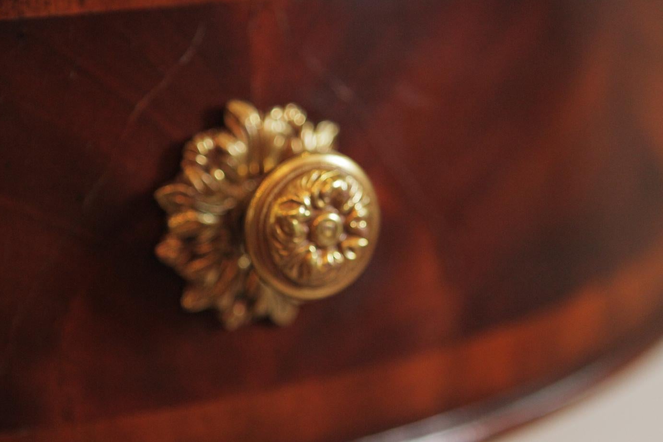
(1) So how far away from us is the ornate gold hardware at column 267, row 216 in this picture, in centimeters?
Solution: 23.9 centimeters
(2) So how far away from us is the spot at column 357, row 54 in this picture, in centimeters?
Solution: 25.0 centimeters
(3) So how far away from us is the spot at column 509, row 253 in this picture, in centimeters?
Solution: 28.4 centimeters
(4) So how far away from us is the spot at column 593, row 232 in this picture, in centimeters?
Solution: 29.6 centimeters
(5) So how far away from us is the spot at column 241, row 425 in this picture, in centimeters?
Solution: 26.8 centimeters
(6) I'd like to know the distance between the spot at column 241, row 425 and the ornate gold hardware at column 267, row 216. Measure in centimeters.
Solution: 5.5 centimeters
